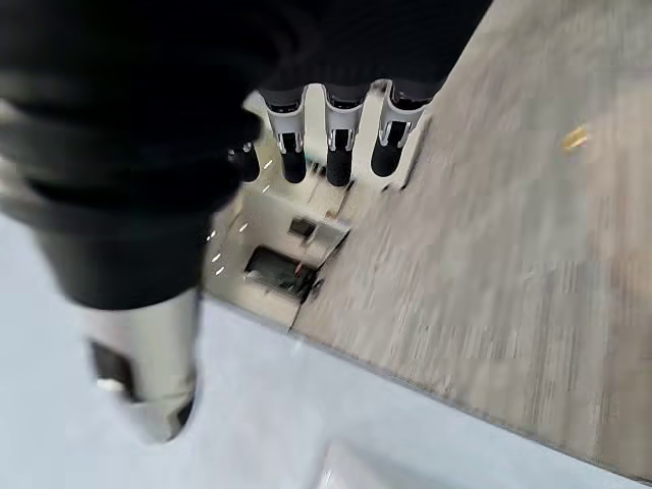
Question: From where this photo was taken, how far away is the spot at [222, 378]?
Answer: Maybe 50.9 centimeters.

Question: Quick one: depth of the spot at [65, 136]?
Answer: Roughly 4.6 centimeters.

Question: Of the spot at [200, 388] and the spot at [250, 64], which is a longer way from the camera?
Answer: The spot at [200, 388] is deeper.

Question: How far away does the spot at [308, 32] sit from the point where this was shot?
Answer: Looks like 6.4 centimeters.

